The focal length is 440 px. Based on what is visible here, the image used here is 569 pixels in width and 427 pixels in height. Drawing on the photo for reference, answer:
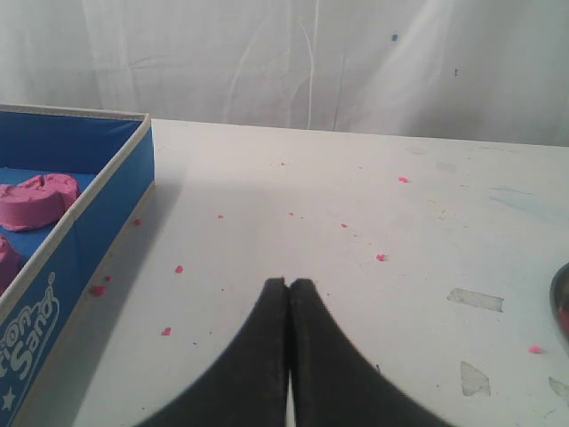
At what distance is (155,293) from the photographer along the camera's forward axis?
369 mm

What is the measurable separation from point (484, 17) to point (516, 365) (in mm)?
530

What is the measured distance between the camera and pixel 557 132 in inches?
30.24

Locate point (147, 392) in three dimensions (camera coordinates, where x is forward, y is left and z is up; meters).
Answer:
(0.291, 0.090, -0.132)

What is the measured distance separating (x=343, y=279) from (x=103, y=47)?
1.890 feet

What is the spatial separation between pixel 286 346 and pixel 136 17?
2.375 feet

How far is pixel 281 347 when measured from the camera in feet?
0.271

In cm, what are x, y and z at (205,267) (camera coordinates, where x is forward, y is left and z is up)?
(40.2, 7.1, -6.8)

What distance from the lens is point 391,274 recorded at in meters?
0.417

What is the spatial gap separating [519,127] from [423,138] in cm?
16.8

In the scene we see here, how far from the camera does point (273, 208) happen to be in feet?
1.640

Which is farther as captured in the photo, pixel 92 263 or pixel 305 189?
pixel 305 189

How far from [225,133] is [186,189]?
18.7 cm

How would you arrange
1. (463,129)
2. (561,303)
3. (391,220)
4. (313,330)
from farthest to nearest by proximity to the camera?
1. (463,129)
2. (391,220)
3. (561,303)
4. (313,330)

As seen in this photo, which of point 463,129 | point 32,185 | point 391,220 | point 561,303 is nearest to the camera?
point 561,303

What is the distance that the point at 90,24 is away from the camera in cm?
71.0

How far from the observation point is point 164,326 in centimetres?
34.0

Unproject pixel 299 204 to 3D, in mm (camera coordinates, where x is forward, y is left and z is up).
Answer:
(515, -19, -13)

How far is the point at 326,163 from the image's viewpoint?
620 millimetres

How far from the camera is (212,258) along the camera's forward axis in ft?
1.357

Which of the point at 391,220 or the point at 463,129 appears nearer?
the point at 391,220

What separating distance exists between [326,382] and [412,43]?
2.303 ft

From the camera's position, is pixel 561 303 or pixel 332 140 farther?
pixel 332 140
